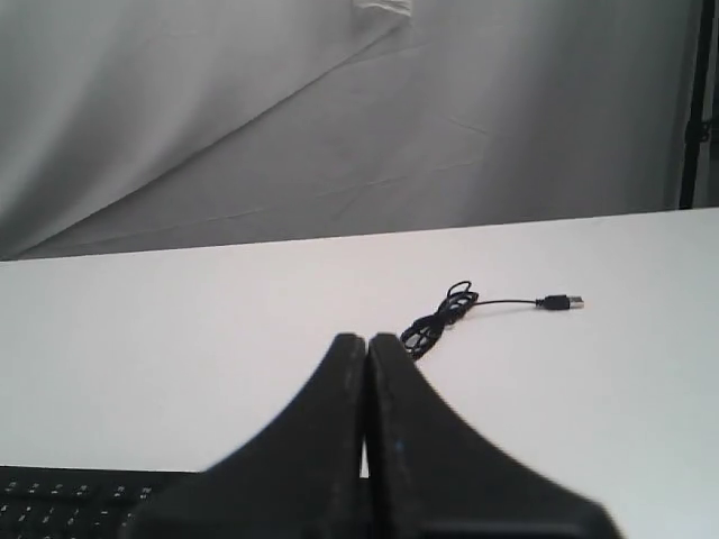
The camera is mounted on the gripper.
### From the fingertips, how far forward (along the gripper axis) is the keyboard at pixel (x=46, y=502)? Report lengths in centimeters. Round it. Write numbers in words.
Nineteen centimetres.

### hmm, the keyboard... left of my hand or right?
Left.

